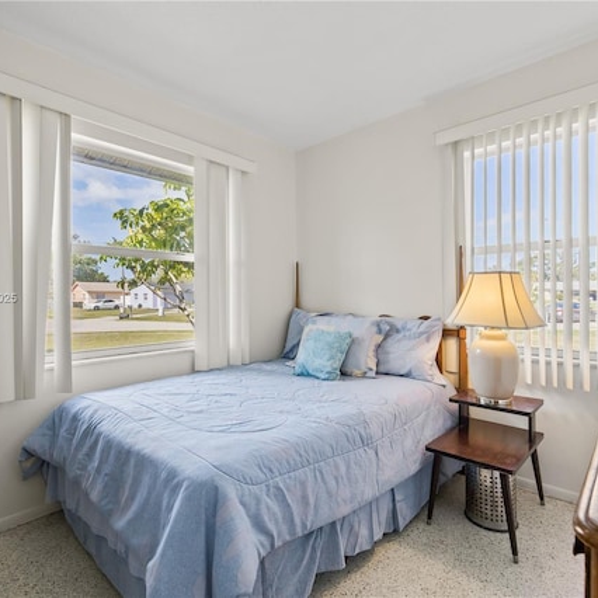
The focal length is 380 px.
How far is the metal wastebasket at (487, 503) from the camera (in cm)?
198.1
